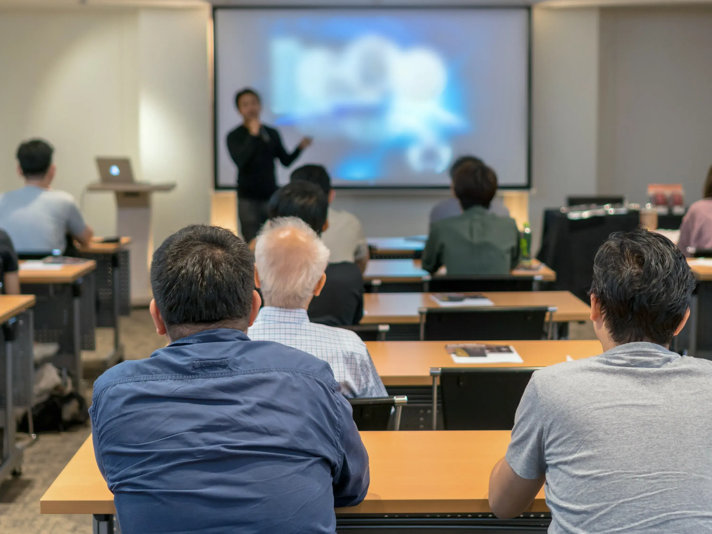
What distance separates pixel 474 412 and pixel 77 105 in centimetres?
688

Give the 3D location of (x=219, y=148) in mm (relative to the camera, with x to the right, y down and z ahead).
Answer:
(-1239, -1079, 8188)

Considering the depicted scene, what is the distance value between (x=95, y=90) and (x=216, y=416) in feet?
25.1

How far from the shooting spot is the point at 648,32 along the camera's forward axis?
28.4 feet

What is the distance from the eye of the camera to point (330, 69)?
8177 mm

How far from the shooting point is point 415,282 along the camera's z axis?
15.5ft

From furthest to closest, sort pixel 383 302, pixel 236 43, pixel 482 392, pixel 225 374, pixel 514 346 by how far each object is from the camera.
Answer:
pixel 236 43 > pixel 383 302 > pixel 514 346 > pixel 482 392 > pixel 225 374

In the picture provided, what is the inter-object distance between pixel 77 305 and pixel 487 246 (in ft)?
7.39

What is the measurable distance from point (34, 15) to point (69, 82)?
0.68m

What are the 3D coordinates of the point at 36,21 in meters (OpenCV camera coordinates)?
(-2.97, -2.29, 8.42)

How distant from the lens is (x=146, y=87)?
26.7ft

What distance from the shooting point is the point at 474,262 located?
4420 mm

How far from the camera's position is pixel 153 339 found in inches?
274

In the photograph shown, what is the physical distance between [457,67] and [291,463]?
7122 mm

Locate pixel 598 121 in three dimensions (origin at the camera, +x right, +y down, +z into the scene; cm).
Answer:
(234, -140, 860)

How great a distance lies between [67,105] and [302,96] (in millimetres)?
2253

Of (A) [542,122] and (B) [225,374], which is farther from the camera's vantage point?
(A) [542,122]

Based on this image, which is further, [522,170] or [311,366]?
[522,170]

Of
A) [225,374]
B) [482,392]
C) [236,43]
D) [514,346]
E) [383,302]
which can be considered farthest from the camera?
[236,43]

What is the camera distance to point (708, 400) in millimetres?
1454

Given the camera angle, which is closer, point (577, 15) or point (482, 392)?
point (482, 392)

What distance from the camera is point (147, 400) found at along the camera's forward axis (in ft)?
4.77

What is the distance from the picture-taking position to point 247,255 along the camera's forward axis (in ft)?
5.35
